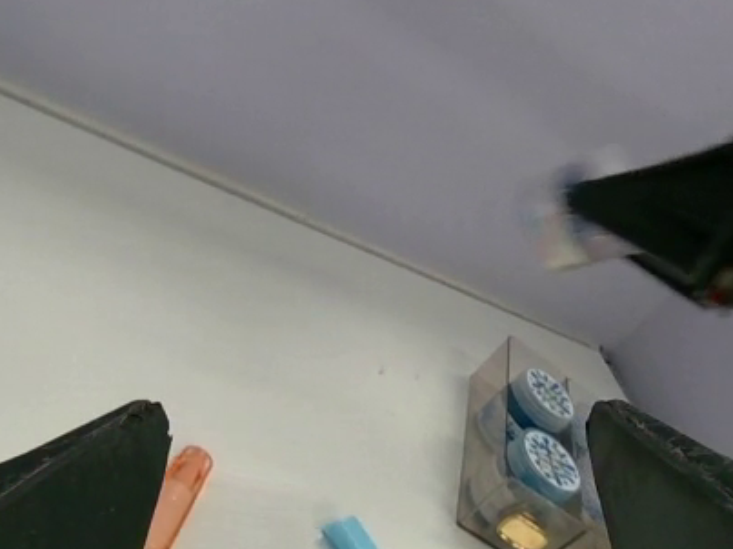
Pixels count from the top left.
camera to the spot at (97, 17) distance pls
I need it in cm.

63.9 cm from the camera.

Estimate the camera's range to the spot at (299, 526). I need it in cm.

Approximately 45.1 cm.

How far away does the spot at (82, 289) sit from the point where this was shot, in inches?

Around 19.7 in.

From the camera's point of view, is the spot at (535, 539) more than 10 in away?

Yep.

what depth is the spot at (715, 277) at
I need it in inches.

Depth: 12.7 in.

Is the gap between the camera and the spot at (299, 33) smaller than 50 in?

Yep.

